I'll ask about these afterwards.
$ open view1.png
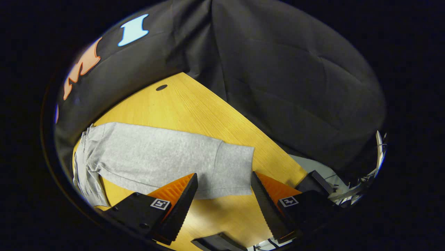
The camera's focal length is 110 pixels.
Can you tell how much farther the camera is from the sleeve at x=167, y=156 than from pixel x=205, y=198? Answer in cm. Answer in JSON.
{"answer_cm": 5.8}
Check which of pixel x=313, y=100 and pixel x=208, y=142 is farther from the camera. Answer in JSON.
{"answer": "pixel x=313, y=100"}
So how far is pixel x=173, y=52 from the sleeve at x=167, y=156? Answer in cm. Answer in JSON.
{"answer_cm": 62.6}
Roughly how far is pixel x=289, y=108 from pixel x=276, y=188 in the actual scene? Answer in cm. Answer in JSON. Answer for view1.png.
{"answer_cm": 58.7}
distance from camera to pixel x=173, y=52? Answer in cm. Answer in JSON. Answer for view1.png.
{"answer_cm": 44.2}
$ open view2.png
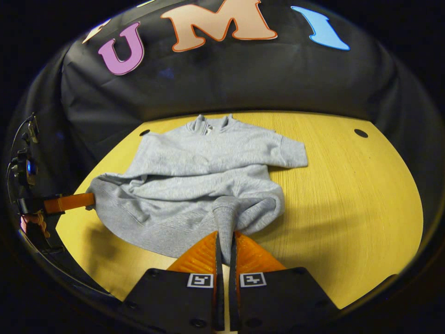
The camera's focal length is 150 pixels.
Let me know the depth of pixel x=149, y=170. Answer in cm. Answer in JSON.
{"answer_cm": 29.4}
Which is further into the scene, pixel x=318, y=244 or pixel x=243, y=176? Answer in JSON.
{"answer": "pixel x=243, y=176"}
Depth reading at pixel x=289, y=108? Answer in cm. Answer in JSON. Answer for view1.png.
{"answer_cm": 54.2}
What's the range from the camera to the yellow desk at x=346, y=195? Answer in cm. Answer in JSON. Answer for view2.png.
{"answer_cm": 20.0}
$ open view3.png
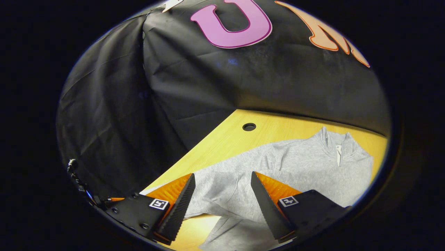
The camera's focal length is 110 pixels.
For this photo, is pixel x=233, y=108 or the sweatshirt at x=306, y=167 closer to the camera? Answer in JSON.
{"answer": "sweatshirt at x=306, y=167"}
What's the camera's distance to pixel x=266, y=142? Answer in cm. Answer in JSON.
{"answer_cm": 35.0}
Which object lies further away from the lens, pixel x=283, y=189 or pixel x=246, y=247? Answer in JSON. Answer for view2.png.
{"answer": "pixel x=283, y=189"}
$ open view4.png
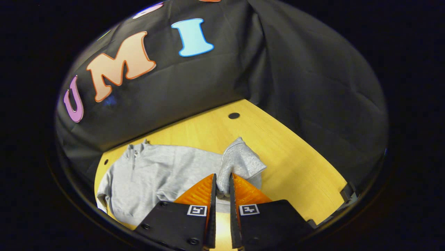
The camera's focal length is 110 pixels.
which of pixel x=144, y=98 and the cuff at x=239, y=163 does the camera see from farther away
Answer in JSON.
{"answer": "pixel x=144, y=98"}
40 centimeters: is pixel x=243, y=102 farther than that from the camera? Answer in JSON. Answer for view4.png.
{"answer": true}
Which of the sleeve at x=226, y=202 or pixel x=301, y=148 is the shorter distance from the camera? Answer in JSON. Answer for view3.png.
{"answer": "sleeve at x=226, y=202"}
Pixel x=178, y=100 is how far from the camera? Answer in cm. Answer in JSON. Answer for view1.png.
{"answer_cm": 34.2}
